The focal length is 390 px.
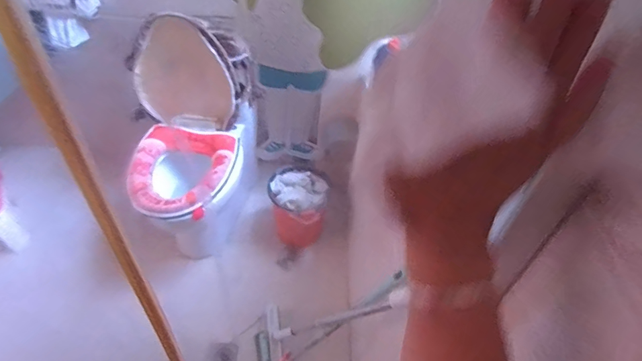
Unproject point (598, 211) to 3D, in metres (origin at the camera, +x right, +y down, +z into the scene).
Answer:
(0.191, 0.022, 0.270)

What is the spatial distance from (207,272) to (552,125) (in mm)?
1595

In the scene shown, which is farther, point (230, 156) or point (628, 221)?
point (230, 156)

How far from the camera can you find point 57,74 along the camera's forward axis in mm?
1548

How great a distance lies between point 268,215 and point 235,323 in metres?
0.465

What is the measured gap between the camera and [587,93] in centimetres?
20.8

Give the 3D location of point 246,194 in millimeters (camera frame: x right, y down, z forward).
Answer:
(-317, 58, 1655)

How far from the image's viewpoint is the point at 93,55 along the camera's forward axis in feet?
5.077

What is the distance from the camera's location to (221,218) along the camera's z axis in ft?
5.397

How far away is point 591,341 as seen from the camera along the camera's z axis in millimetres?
269

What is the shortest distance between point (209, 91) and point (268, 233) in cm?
62.3

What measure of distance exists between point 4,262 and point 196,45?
126.2 cm

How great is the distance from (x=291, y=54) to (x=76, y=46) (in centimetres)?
162.8

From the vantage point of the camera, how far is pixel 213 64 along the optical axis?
138.4cm

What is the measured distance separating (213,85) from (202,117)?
13.5 cm

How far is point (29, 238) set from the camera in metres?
1.704

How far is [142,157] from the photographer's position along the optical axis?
1.414 metres

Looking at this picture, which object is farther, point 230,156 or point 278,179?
point 278,179

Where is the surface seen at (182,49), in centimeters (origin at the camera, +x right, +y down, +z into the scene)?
(-46.8, -44.6, 132.8)

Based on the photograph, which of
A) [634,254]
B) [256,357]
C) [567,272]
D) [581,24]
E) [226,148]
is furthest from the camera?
[226,148]

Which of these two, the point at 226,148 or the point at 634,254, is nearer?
the point at 634,254

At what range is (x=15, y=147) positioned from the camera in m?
1.744

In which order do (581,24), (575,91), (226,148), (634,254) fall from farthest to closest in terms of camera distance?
(226,148)
(634,254)
(575,91)
(581,24)
